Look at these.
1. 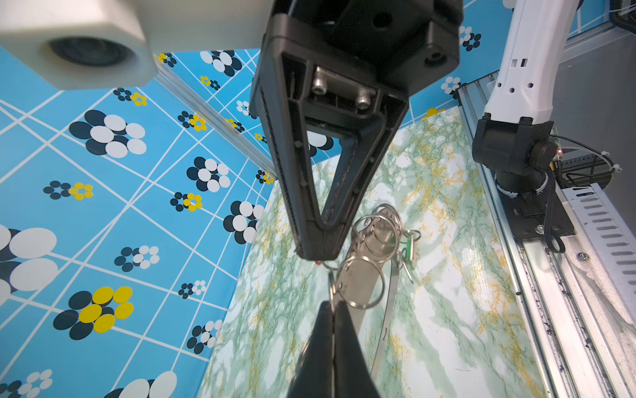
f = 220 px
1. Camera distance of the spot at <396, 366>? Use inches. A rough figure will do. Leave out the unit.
14
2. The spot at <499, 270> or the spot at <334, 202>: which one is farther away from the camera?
spot at <499, 270>
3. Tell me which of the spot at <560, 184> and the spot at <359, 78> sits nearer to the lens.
spot at <359, 78>
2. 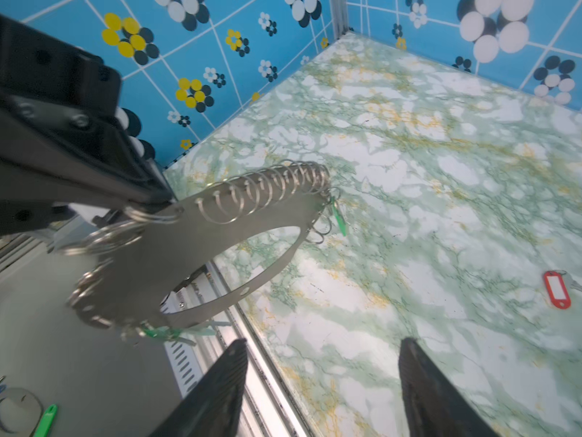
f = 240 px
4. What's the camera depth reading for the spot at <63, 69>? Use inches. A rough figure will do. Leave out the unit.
6
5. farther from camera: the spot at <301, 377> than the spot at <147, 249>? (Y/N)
Y
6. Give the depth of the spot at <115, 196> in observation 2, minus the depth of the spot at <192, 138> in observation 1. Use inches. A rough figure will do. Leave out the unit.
-24
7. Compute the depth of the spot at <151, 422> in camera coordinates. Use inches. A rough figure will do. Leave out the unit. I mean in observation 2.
16
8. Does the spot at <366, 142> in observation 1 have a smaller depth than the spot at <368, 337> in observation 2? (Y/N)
Y
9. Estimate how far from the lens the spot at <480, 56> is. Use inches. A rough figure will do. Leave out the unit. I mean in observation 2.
21
